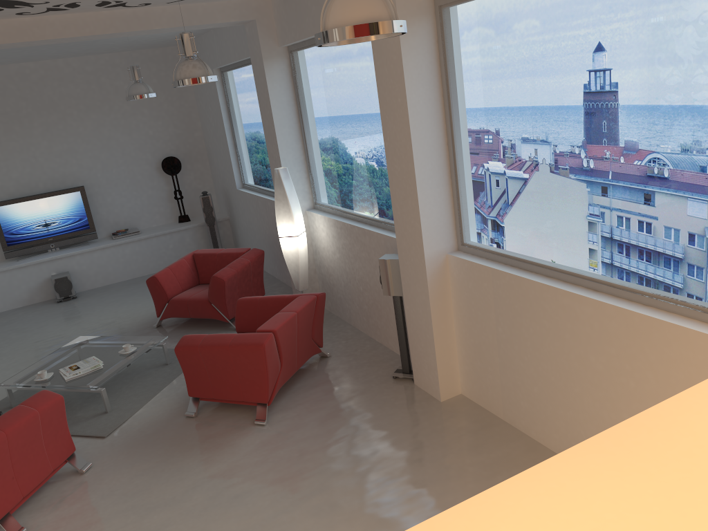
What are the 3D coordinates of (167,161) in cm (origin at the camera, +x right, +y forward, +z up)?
(-311, 1023, 174)

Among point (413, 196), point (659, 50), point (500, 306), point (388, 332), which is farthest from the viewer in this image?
point (388, 332)

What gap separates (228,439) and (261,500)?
0.89 meters

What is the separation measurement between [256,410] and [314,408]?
524mm

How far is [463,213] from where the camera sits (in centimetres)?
456

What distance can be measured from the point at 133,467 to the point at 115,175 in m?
6.61

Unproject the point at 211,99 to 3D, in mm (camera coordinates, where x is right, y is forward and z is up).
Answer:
(-2203, 9507, 2578)

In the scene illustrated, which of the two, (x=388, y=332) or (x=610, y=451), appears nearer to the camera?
(x=610, y=451)

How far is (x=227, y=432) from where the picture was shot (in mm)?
4952

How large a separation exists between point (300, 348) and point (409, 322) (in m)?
1.05

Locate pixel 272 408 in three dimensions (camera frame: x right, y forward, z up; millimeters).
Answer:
(-699, 5229, -1218)

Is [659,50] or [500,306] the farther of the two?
[500,306]

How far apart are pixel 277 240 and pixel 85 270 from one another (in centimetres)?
344

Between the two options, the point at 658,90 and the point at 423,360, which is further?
the point at 423,360

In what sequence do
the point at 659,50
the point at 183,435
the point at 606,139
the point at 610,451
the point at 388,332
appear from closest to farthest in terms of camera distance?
the point at 610,451 < the point at 659,50 < the point at 606,139 < the point at 183,435 < the point at 388,332

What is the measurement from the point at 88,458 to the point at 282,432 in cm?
156

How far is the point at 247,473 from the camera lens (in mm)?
4372

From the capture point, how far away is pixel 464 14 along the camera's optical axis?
13.1 feet

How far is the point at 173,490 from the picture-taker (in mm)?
4308

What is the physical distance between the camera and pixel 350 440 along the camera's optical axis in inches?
181

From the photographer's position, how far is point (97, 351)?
6268 mm

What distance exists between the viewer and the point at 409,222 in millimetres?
4650

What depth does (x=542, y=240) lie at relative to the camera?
12.7 ft
